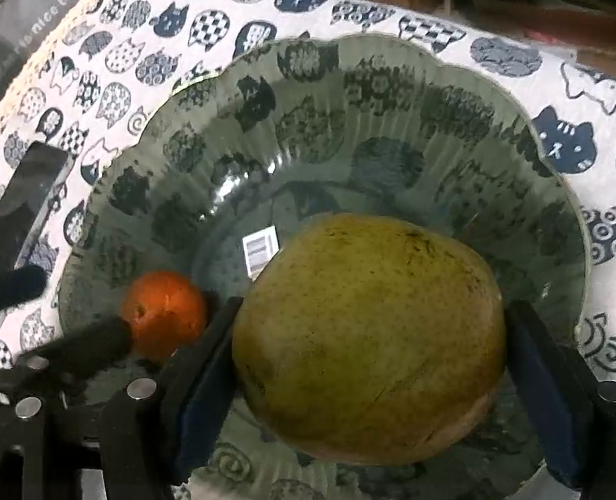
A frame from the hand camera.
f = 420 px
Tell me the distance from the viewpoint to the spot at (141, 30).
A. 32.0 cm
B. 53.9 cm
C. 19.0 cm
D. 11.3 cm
A
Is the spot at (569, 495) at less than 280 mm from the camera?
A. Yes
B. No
A
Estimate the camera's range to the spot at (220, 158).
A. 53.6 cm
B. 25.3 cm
B
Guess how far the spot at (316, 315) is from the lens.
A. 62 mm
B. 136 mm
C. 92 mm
C
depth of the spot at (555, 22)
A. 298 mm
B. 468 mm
B
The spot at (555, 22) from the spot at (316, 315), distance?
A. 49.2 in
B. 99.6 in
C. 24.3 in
C
